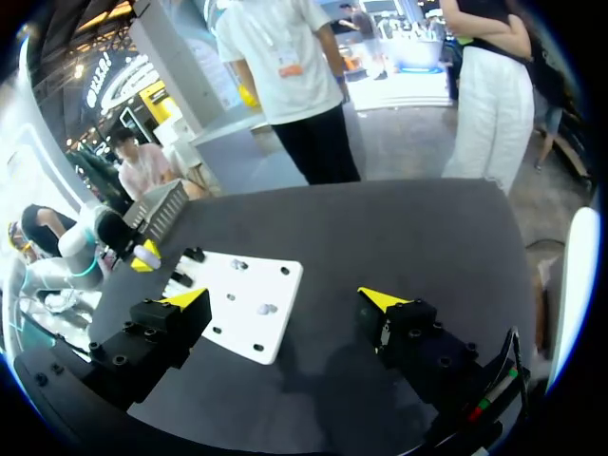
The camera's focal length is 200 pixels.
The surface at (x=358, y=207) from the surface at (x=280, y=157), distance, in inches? Just about 73.2 in.
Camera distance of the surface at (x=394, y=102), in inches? The depth is 81.2 in.
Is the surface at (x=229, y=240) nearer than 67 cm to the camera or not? yep
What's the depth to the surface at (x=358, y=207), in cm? Maybe 33.5 cm.
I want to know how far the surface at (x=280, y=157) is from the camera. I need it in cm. About 205.5 cm.
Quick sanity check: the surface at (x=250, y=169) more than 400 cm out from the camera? nope
